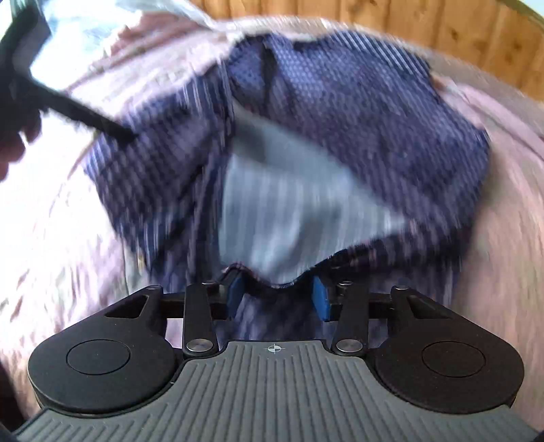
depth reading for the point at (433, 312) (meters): 0.07
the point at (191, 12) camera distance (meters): 0.47
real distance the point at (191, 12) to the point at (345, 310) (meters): 0.72
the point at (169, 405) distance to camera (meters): 0.04
